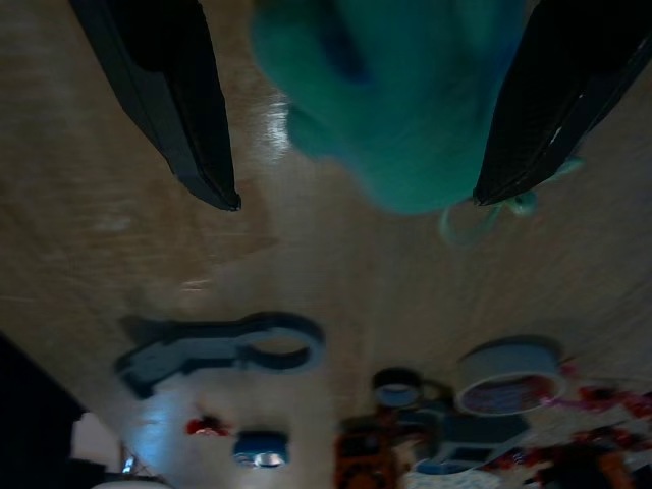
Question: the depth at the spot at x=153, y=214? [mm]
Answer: 245

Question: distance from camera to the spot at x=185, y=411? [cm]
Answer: 46.7

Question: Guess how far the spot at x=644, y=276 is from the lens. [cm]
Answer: 30.2

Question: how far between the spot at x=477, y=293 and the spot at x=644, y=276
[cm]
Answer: 12.1

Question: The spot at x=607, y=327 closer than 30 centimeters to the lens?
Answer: no

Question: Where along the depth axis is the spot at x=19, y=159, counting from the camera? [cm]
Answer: 21.2

